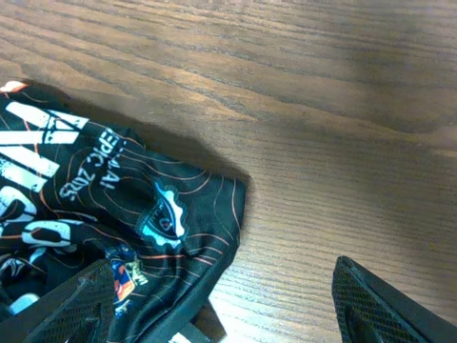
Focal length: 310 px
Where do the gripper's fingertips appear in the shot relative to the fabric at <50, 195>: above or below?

below

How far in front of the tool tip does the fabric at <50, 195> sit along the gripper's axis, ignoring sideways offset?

4.6 in

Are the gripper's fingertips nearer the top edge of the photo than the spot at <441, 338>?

yes

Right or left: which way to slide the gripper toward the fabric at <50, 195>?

left

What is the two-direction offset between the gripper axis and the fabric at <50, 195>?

4.7 in to the left; 1.4 in down

